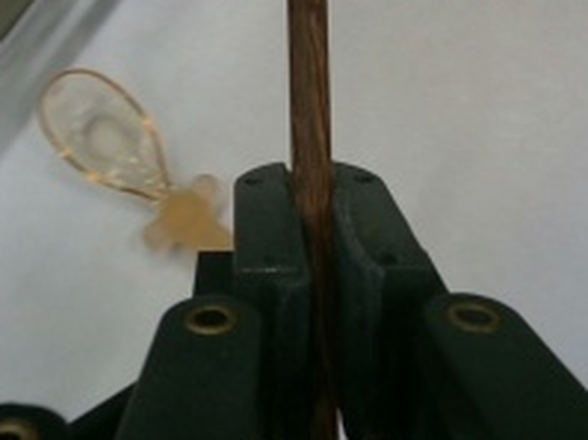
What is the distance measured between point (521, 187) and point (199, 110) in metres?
0.10

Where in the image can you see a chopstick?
[305, 7]

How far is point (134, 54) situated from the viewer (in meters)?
0.20

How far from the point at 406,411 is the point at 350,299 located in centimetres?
1.5

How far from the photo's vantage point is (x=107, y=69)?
20.3cm

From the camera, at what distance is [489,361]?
0.217 ft

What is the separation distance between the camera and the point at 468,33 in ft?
0.70

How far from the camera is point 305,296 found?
7.9 centimetres

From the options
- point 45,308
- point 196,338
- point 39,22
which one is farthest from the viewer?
point 39,22

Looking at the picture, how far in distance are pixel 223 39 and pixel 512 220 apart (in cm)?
10.7

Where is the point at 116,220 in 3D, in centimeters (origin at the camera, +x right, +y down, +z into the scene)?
(-5.4, 0.0, 19.2)

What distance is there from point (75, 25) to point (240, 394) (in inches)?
7.10

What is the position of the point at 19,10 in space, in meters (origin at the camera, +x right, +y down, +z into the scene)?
(-0.090, -0.069, 0.200)

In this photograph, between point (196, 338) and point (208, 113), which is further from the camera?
point (208, 113)

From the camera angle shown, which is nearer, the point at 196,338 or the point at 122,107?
the point at 196,338

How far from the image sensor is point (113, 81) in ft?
0.67

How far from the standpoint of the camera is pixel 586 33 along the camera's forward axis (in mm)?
214

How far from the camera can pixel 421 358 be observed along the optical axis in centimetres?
7.2
